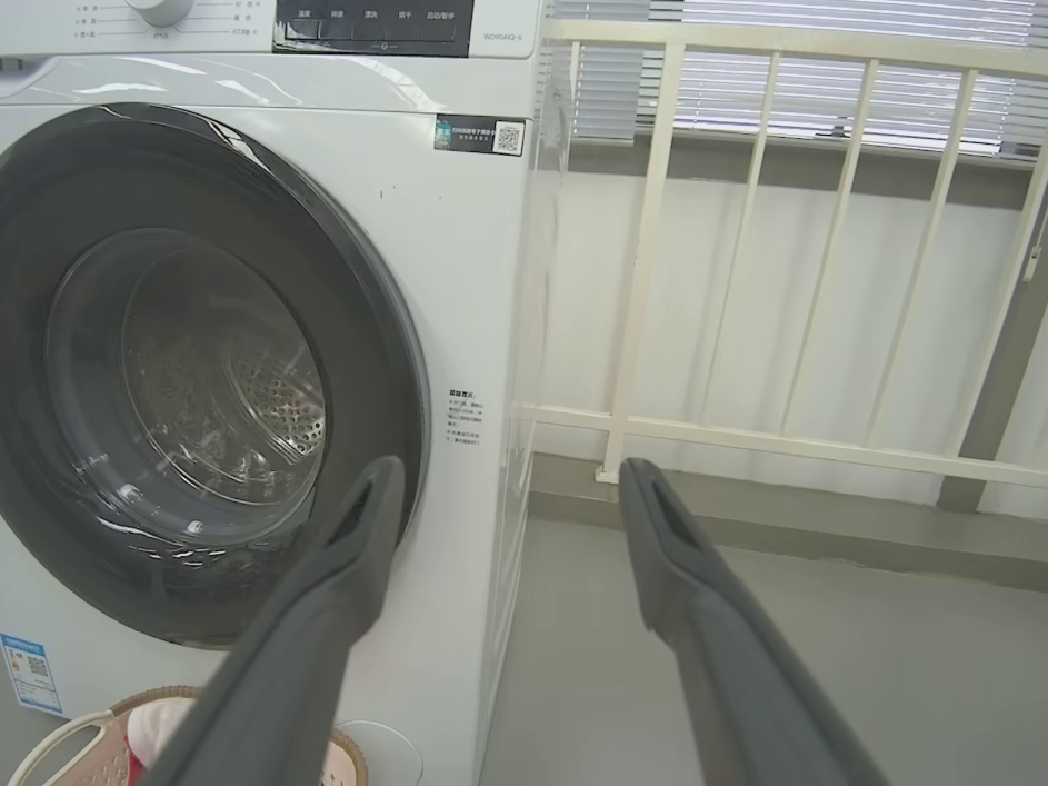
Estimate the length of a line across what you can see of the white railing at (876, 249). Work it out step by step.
Physical size ≈ 93.0 cm
Opposite edges: (864, 464), (889, 37)
Size in pixels = sqrt((889 - 864)^2 + (464 - 37)^2) = 428 px
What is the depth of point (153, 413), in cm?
58.8
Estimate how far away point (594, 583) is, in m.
1.14
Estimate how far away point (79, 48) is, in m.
0.44
